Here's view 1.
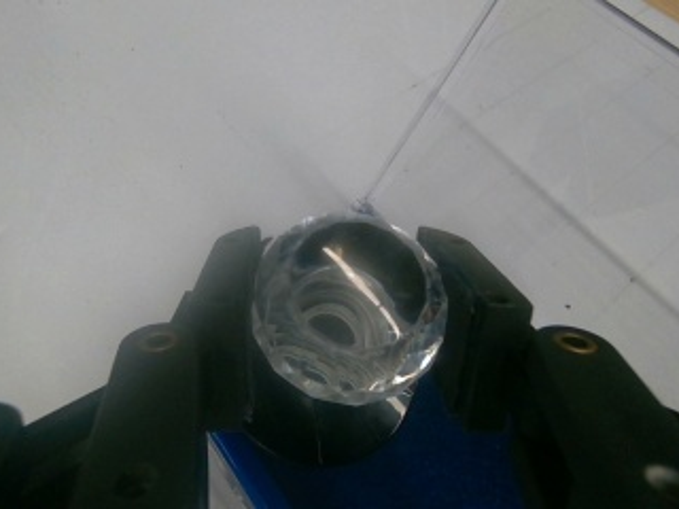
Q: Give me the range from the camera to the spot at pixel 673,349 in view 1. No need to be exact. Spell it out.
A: seventeen centimetres
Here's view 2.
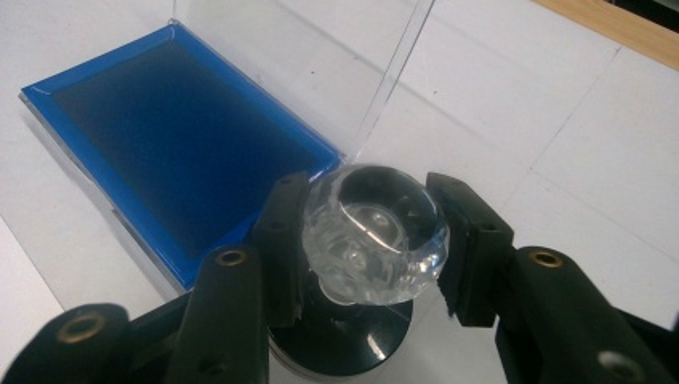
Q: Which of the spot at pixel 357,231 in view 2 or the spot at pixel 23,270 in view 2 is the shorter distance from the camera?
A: the spot at pixel 357,231 in view 2
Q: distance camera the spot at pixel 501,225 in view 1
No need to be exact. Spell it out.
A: nineteen centimetres
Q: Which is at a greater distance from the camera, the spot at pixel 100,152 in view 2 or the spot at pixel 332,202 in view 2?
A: the spot at pixel 100,152 in view 2
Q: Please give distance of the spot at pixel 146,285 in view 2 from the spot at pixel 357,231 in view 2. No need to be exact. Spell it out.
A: ten centimetres
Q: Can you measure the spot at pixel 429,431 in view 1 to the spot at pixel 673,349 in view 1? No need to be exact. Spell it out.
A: ten centimetres
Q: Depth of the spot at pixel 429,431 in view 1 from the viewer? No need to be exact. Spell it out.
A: thirteen centimetres
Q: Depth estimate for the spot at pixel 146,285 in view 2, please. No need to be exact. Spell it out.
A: fourteen centimetres
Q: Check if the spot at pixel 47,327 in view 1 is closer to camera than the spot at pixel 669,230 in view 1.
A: yes
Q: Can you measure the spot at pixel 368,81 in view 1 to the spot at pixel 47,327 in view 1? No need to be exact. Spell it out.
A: seventeen centimetres
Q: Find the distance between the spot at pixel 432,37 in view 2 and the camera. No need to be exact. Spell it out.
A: twenty-four centimetres
